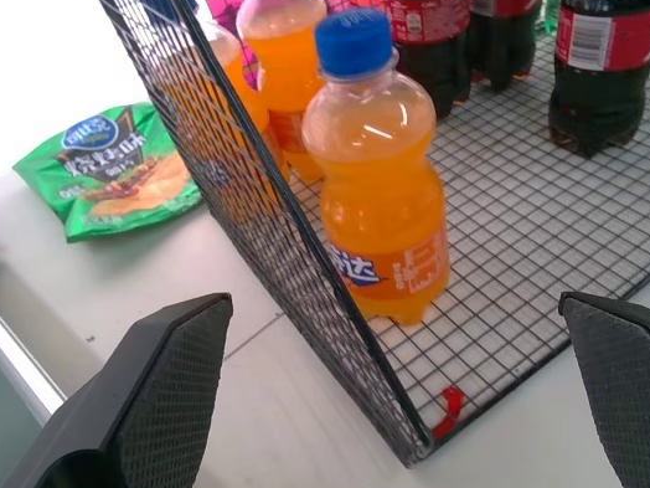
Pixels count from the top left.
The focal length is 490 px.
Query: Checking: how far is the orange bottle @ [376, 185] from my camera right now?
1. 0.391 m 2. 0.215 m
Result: 2
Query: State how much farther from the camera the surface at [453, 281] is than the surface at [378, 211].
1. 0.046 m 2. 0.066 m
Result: 2
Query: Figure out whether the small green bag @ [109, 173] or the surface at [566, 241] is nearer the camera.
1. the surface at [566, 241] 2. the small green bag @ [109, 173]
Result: 1
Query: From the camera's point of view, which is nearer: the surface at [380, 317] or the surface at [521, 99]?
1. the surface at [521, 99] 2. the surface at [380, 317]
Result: 2
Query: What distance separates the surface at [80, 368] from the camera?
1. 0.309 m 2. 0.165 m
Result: 1
